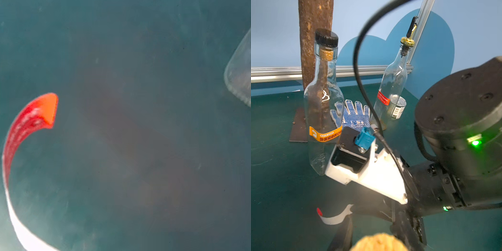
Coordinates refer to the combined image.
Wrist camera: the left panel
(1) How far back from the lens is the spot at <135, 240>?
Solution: 0.185m.
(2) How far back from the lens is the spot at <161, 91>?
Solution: 0.201m.
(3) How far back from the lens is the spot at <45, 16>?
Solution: 0.198m.
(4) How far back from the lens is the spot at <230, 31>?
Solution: 0.214m.
